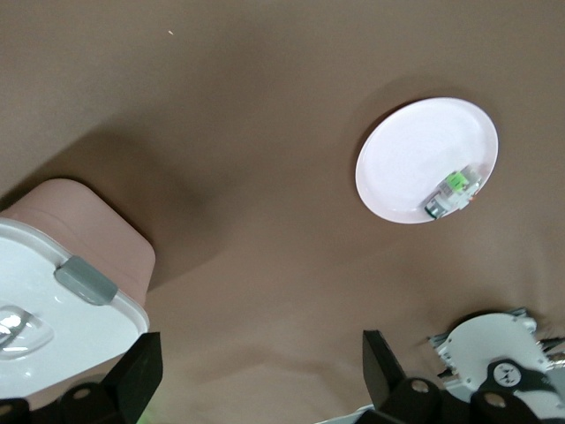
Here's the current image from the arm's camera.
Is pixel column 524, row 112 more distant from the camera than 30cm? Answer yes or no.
Yes.
